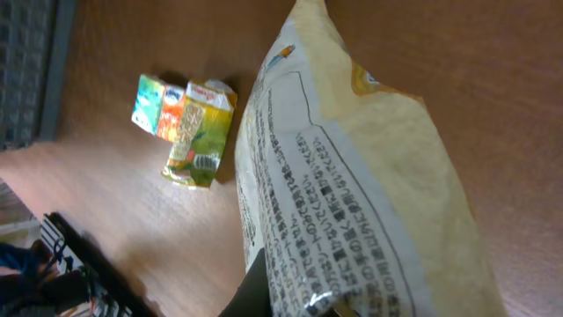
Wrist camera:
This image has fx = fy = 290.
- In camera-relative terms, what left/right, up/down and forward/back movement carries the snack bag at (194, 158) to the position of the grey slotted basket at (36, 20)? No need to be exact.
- left by 0.32 m, up by 0.24 m, forward by 0.15 m
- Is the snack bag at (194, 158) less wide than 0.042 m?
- no
